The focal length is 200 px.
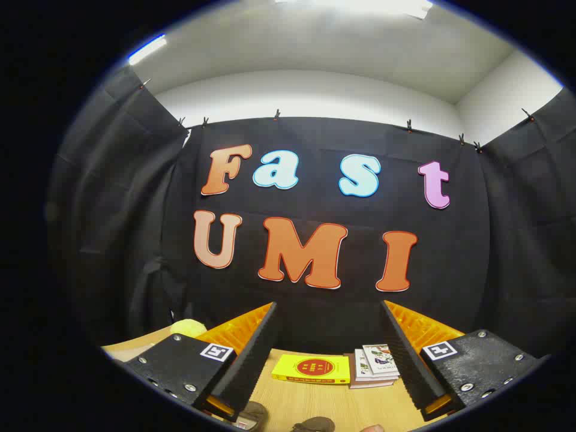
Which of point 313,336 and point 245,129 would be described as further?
point 245,129

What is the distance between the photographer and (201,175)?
1083 mm

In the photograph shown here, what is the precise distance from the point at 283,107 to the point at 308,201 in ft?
3.474

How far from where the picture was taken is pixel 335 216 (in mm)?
825

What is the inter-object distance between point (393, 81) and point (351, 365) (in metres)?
2.563

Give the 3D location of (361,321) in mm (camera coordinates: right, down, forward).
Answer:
(288, 517, 682)

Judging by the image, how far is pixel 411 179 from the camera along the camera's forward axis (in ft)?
2.615

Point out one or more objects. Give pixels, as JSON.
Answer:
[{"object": "wooden table", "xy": [356, 405]}]

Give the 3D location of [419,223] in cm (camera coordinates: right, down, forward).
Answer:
(57.7, 3.4, 73.2)

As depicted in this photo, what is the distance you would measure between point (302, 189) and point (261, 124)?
1.971ft

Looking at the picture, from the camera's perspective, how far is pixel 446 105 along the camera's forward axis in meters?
1.237

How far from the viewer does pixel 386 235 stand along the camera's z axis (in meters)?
0.755

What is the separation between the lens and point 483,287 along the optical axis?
54.4cm

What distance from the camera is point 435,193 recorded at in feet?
2.468

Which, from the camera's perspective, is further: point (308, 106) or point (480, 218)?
point (308, 106)

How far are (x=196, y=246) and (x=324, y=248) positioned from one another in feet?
2.204

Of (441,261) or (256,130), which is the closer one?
(441,261)

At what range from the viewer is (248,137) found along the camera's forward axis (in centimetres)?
108.5
